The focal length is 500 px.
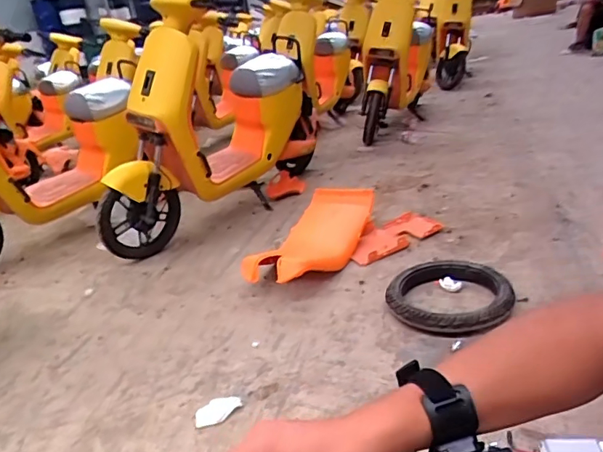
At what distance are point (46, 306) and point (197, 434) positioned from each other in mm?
1015

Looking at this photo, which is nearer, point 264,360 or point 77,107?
point 264,360

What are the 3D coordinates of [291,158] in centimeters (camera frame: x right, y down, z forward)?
(-5.7, -39.0, 290.7)

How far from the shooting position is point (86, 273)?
6.725ft

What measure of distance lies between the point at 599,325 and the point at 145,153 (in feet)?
6.585

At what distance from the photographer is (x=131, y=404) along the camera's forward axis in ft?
4.235

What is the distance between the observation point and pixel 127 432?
3.917ft

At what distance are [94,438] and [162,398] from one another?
0.588ft

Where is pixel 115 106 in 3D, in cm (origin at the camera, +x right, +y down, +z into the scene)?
(-90.4, -58.1, 245.0)

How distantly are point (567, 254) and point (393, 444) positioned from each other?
5.160 ft

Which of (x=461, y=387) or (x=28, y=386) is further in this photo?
(x=28, y=386)

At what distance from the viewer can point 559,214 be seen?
79.68 inches

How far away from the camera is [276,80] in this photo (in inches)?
104.34

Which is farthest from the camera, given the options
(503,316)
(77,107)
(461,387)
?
(77,107)

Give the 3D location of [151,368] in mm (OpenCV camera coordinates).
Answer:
(-432, 409, 1422)

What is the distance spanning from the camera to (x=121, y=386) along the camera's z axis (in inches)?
54.35

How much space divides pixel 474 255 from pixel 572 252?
31.7 cm

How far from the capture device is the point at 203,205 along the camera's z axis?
2.464m

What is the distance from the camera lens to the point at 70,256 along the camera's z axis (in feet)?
7.546

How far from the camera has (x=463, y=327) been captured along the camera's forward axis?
52.70 inches

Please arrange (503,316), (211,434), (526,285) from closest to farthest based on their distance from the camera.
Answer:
(211,434), (503,316), (526,285)

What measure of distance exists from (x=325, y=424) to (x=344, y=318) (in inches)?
46.15

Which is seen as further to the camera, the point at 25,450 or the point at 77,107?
the point at 77,107
